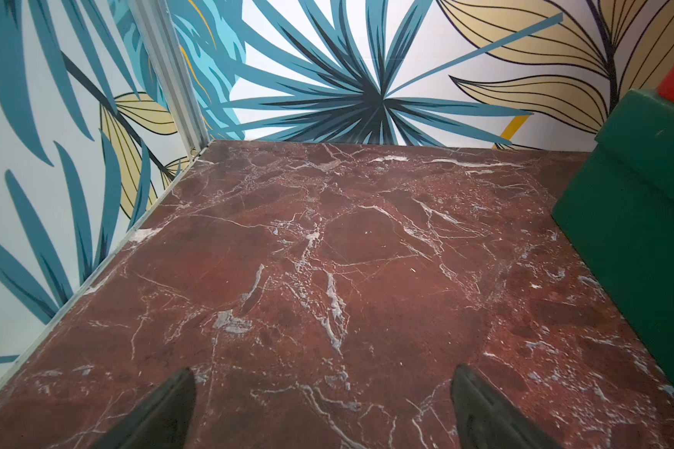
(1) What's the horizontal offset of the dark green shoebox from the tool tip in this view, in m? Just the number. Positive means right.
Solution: 0.240
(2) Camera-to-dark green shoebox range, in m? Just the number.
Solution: 0.205
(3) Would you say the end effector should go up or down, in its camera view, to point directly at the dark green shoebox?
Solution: up
